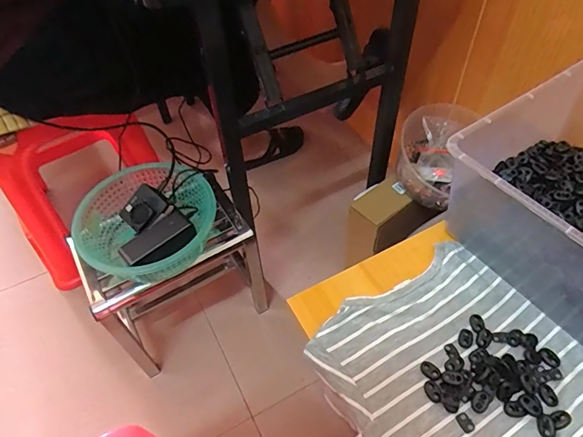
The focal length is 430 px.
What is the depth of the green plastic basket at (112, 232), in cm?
78.1
